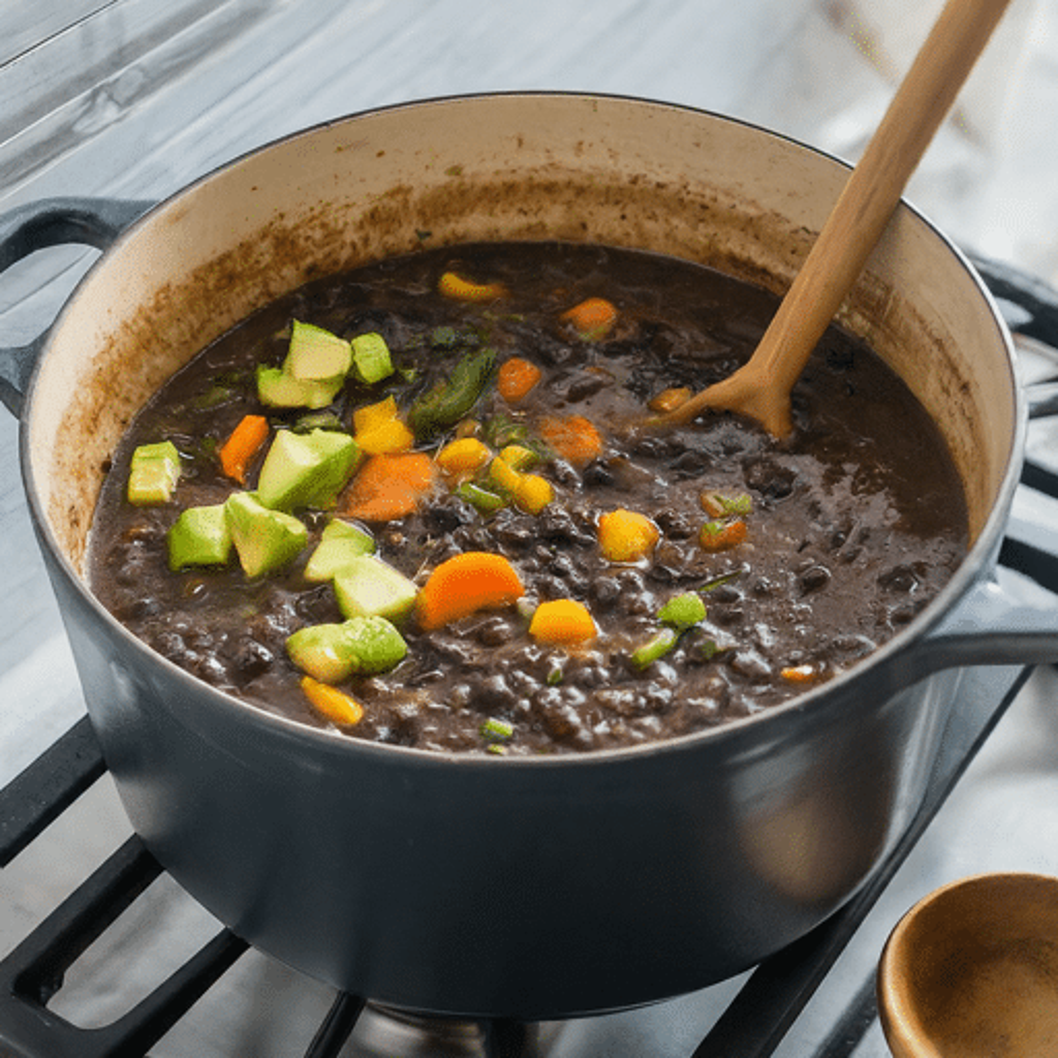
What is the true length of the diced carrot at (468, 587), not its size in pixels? 26 millimeters
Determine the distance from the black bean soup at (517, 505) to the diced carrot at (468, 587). 39 millimeters
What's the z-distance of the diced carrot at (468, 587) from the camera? 545 millimeters
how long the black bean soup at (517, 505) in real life 229 millimeters
